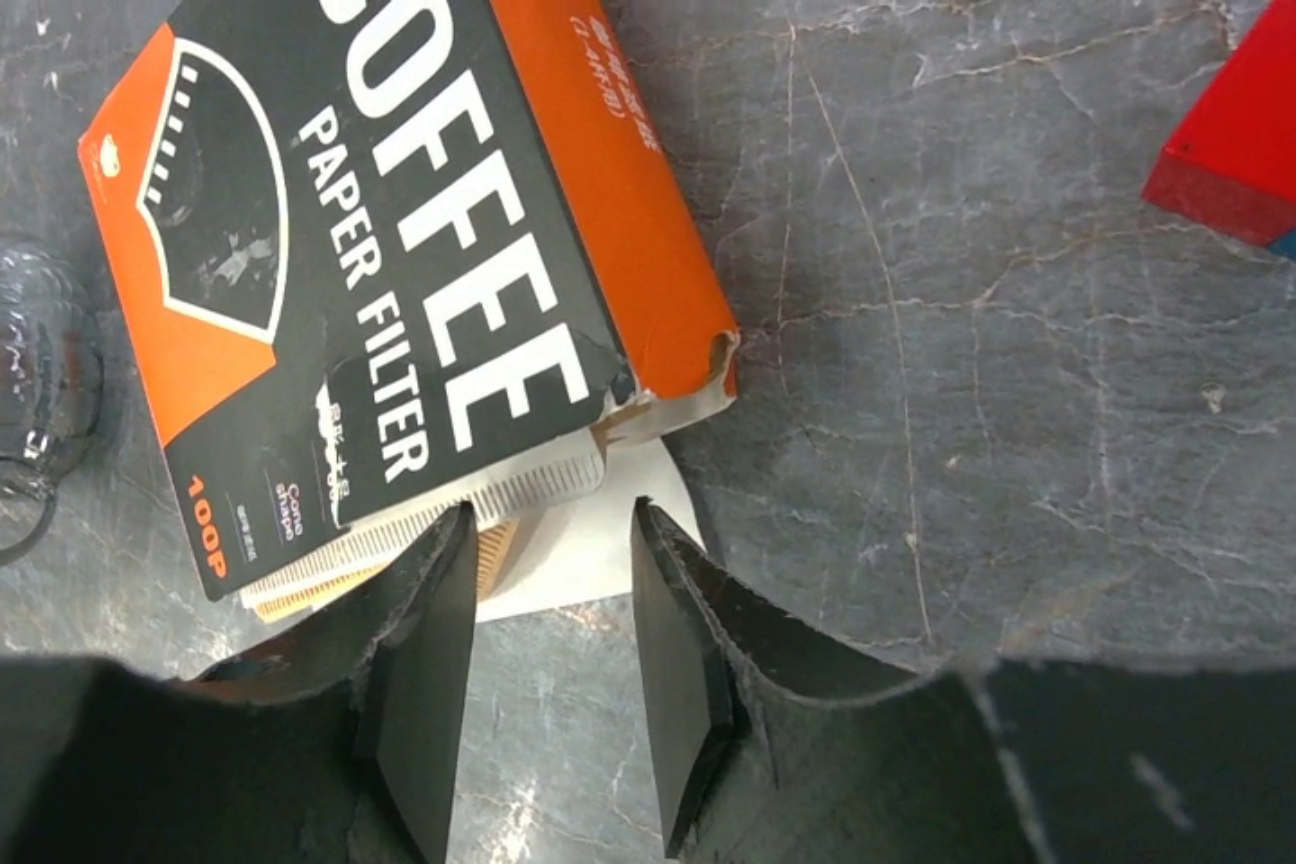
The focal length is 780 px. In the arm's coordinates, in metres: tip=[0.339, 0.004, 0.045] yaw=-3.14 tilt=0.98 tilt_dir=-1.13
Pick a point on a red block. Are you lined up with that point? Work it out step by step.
Red block: pixel (1251, 126)
Going straight down, the gripper lands at: (553, 521)
Error right in the image ≈ 0.101 m
Error up in the image ≈ 0.058 m
Image right, in the arm's axes = (cos(yaw), sin(yaw)) = (cos(-3.14), sin(-3.14)) = (-1.000, -0.002)
Image up, in the arm's axes = (-sin(yaw), cos(yaw)) = (0.002, -1.000)
Move = error right * image right + error up * image up = 0.101 * (-1.000, -0.002) + 0.058 * (0.002, -1.000) = (-0.101, -0.058) m
Goal = tip + move = (0.339, 0.004) + (-0.101, -0.058) = (0.238, -0.054) m
Distance to move = sqrt((-0.101)^2 + (-0.058)^2) = 0.116 m
Lined up (within 0.02 m)? 0.116 >= 0.02, so no
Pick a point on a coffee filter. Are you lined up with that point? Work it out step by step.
Coffee filter: pixel (585, 562)
Going straight down, the gripper lands at: (553, 521)
Error right in the image ≈ -0.015 m, ignoring height (the point only appears right of the landing spot because of the viewpoint)
Error up in the image ≈ -0.016 m
Image right, in the arm's axes = (cos(yaw), sin(yaw)) = (cos(-3.14), sin(-3.14)) = (-1.000, -0.002)
Image up, in the arm's axes = (-sin(yaw), cos(yaw)) = (0.002, -1.000)
Move = error right * image right + error up * image up = -0.015 * (-1.000, -0.002) + (-0.016) * (0.002, -1.000) = (0.015, 0.016) m
Goal = tip + move = (0.339, 0.004) + (0.015, 0.016) = (0.354, 0.020) m
Distance to move = sqrt(0.015^2 + 0.016^2) = 0.022 m
Lined up (within 0.02 m)? 0.022 >= 0.02, so no
